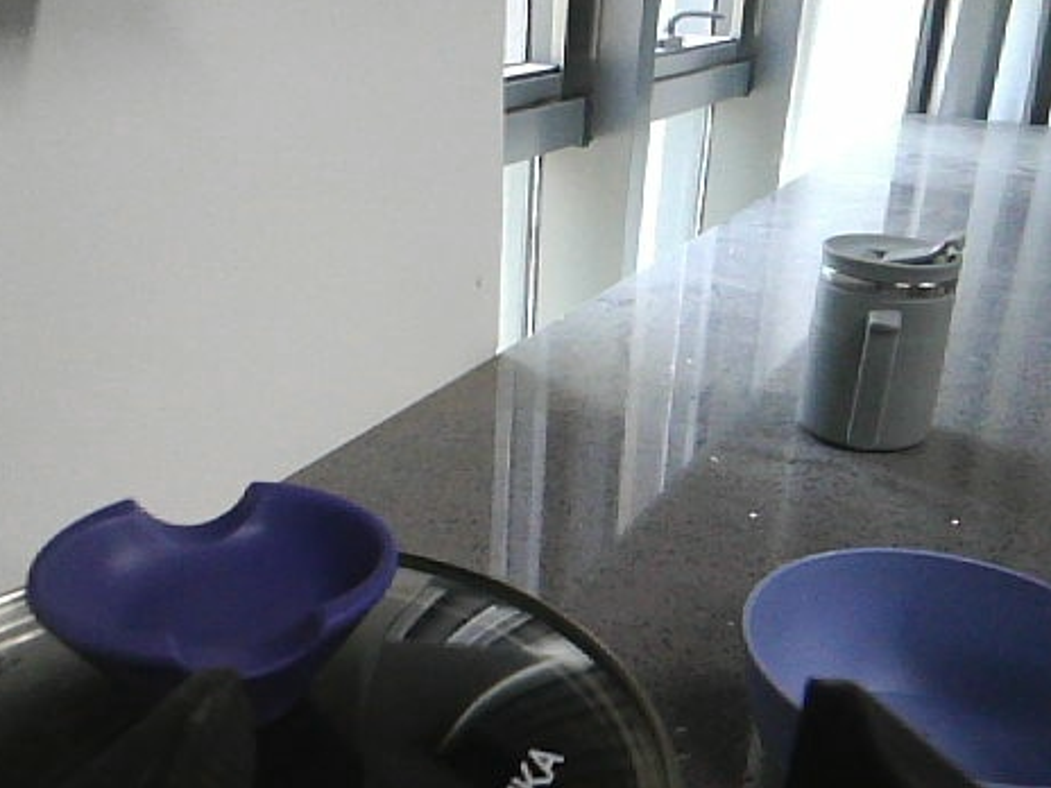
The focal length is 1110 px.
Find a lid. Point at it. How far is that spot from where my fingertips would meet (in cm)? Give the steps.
Where the fingertips would meet: at (525, 751), depth ≈ 11.6 cm
Lid: at (886, 259), depth ≈ 71.4 cm
Ahead = object depth − fingertip depth = 71.4 − 11.6 = 59.8 cm
Right of the fingertips ≈ 22.8 cm
Down from the fingertips ≈ -14.5 cm
Total distance = √(ahead² + right² + down²) = √(59.8² + 22.8² + (-14.5)²) = 65.6 cm
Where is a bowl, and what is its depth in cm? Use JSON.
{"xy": [259, 592], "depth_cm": 19.9}
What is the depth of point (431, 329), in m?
0.759
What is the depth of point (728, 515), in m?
0.637
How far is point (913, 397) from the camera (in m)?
0.701
